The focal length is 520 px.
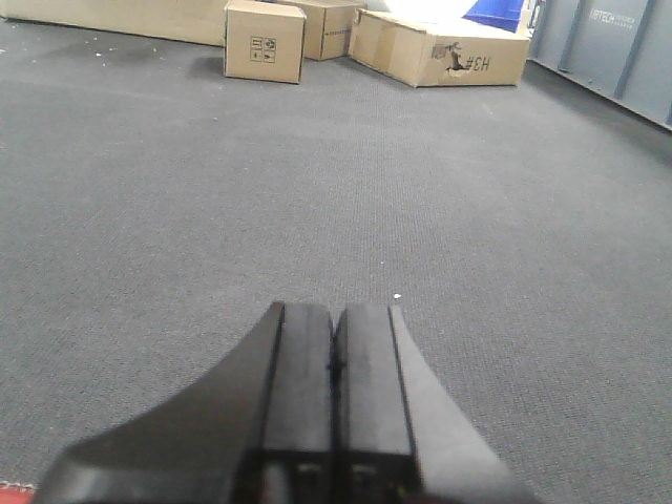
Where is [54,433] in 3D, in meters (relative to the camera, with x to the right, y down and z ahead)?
(-0.117, 0.089, 0.227)

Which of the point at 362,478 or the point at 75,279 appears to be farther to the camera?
the point at 75,279

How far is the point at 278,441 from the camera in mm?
78

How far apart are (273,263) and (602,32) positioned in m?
0.937

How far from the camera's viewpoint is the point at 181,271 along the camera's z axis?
34.5 centimetres

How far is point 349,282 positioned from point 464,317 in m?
0.079

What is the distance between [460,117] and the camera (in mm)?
769

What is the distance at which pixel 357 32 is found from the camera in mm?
1023

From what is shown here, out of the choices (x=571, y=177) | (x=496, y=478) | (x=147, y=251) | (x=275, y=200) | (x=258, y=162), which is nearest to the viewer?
(x=496, y=478)

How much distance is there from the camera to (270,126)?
623 millimetres

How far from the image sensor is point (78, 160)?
1.565 ft

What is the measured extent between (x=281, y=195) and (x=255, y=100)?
29.0cm

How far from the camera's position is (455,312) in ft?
1.128

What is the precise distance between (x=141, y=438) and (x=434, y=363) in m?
0.247

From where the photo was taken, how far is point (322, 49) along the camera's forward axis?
3.315 ft

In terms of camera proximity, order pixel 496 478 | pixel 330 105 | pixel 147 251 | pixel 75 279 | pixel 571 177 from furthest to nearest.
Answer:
pixel 330 105, pixel 571 177, pixel 147 251, pixel 75 279, pixel 496 478

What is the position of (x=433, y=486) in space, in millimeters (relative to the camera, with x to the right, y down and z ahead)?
(14, 33, 67)

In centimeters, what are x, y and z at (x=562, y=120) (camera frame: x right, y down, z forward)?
(37.1, -16.9, 81.5)

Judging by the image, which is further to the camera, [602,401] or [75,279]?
[75,279]

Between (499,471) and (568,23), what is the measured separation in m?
1.251

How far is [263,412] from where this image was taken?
8.2 centimetres

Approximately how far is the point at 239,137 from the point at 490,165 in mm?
289

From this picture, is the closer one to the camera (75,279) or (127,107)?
(75,279)
